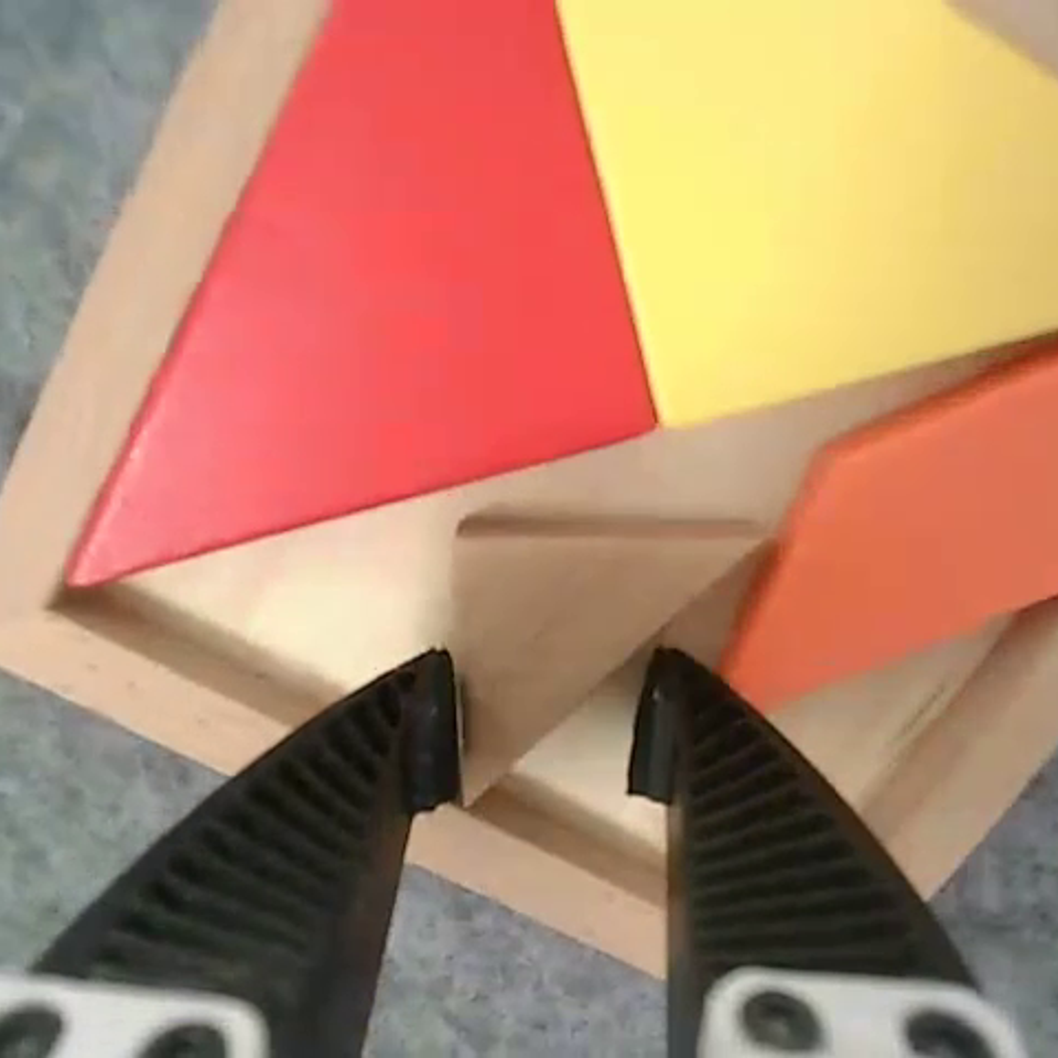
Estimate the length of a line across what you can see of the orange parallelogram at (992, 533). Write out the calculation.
True span ~ 2.6 cm
Opposite edges: (937, 395), (1022, 608)
Span in pixels = sqrt((1022 - 937)**2 + (608 - 395)**2) = 229 px
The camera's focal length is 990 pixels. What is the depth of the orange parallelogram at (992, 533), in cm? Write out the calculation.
Distance = focal length * true span / span in pixels = 990 * 2.6 / 229 = 11.2 cm
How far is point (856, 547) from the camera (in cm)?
11.1
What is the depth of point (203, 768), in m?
0.129
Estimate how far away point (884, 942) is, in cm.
8.1
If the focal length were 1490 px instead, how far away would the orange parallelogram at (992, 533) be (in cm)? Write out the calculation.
Distance = focal length * true span / span in pixels = 1490 * 2.6 / 229 = 16.9 cm
